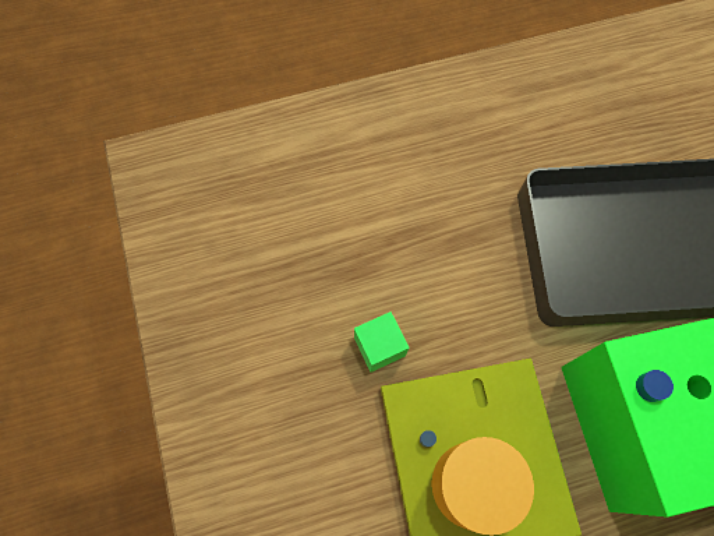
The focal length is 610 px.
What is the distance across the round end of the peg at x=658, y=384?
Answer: 0.6 inches
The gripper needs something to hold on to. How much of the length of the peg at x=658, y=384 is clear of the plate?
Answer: 0.4 inches
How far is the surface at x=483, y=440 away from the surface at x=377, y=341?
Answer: 3.6 inches
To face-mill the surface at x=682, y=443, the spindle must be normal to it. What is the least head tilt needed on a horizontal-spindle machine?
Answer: 90 degrees
